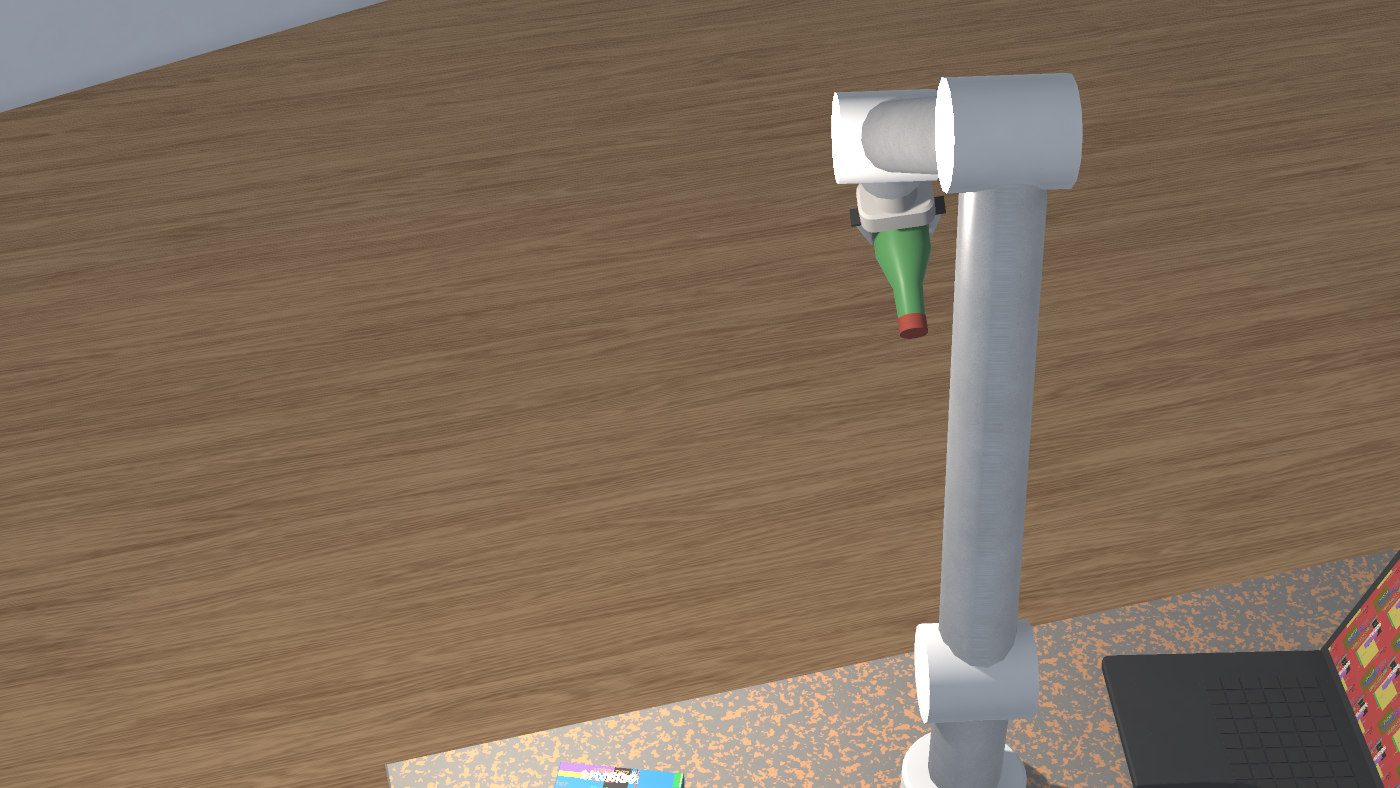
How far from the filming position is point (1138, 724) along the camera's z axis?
70.35 inches

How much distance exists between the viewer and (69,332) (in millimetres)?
3730

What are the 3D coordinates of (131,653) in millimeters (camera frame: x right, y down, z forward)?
(-926, 422, 3006)

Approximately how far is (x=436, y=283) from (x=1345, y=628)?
2389 millimetres

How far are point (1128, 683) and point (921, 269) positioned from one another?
47.6cm

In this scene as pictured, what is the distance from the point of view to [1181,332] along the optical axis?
3.675 meters

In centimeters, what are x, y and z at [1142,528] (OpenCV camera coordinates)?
(77.0, 23.4, 321.3)

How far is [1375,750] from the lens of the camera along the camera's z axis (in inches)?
68.37

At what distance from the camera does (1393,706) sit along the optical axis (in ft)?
5.671

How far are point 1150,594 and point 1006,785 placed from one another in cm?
146.0

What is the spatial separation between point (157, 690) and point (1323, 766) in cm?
188.7

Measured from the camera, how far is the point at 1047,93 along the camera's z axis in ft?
4.476

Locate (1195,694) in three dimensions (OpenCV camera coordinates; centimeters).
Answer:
(48.8, 29.6, 181.7)

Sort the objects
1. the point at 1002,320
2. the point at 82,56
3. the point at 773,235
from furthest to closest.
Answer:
the point at 82,56, the point at 773,235, the point at 1002,320

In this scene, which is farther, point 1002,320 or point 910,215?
point 910,215

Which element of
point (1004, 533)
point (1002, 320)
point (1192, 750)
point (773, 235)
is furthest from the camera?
point (773, 235)

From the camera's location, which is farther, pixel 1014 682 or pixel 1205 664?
pixel 1205 664

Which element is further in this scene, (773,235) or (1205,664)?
(773,235)

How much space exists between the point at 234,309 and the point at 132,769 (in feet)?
4.039

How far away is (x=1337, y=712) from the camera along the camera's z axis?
1.796 meters

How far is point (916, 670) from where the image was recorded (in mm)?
1666

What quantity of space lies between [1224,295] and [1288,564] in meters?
0.810

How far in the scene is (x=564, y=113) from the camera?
14.514 ft
